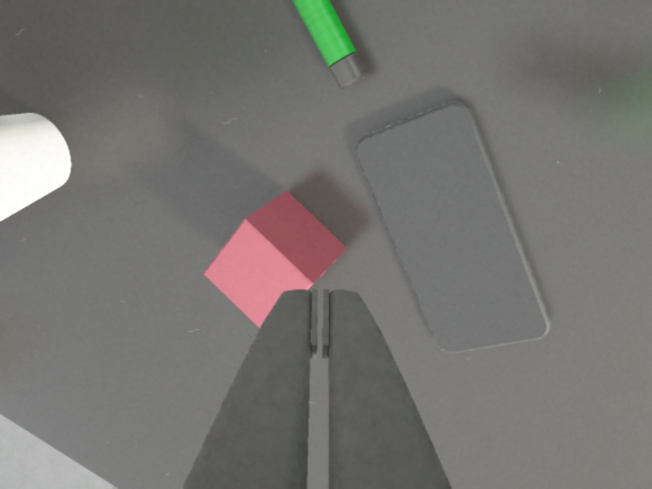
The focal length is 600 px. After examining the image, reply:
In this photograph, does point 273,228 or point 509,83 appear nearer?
point 509,83

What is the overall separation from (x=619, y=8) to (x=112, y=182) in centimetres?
35.7

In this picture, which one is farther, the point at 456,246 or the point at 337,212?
the point at 337,212

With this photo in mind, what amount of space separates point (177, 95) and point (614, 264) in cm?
29.1

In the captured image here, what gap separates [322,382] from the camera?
17.82 inches

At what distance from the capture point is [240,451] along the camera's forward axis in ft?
0.315

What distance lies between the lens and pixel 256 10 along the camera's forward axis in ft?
1.175

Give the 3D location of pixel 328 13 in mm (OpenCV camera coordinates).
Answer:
(1, -126, 327)

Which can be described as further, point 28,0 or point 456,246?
point 28,0

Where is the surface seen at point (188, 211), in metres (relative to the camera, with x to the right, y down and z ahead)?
(-0.101, -0.024, 0.441)

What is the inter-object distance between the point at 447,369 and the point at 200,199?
210mm

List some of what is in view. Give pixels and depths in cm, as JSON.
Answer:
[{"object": "cube", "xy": [273, 256], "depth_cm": 35.4}]

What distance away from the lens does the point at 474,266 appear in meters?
0.356

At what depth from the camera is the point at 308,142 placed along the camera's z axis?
1.241 feet

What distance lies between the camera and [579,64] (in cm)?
29.9

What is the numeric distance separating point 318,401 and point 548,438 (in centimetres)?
16.7

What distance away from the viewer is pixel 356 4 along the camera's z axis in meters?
0.333

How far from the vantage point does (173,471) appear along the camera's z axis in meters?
0.576
